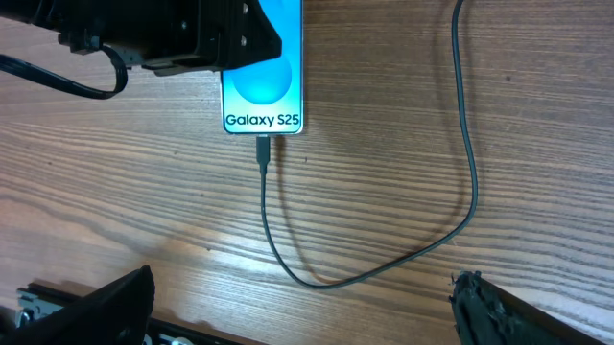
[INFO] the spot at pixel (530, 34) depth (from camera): 221 millimeters
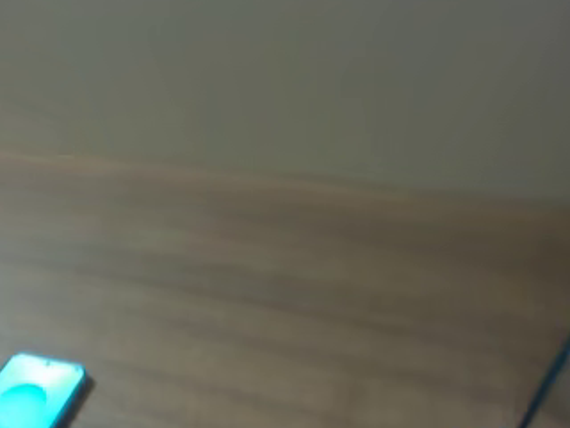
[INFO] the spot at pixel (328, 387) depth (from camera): 427 millimeters
